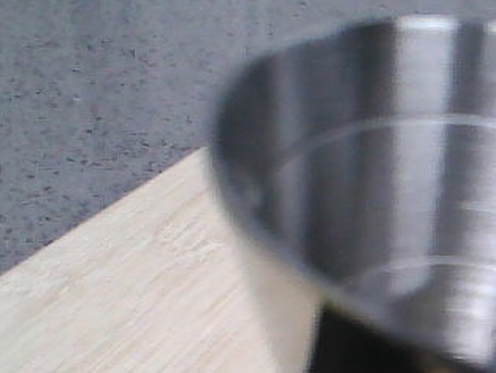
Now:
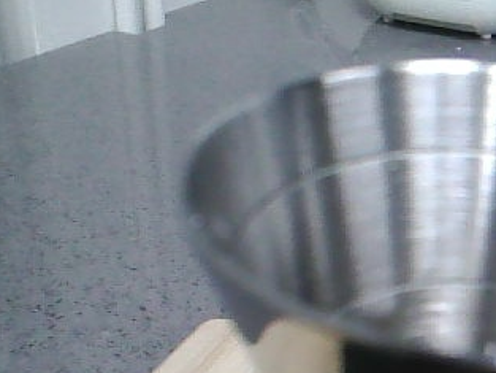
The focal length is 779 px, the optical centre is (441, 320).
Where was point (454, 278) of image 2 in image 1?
moved
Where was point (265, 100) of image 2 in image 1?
moved
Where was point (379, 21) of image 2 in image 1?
out of view
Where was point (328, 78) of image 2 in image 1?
moved
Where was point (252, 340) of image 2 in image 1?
moved
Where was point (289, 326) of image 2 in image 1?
moved
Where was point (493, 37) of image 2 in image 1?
out of view
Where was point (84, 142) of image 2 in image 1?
out of view
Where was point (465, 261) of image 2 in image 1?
moved
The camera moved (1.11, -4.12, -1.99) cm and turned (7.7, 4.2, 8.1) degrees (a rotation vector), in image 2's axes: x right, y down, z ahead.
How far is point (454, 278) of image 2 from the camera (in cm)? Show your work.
Match in image 1: it moved, so can't triangulate
Depth by eye ≈ 11.5 cm
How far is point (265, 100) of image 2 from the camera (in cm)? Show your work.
Match in image 1: it moved, so can't triangulate
Depth by eye ≈ 9.0 cm
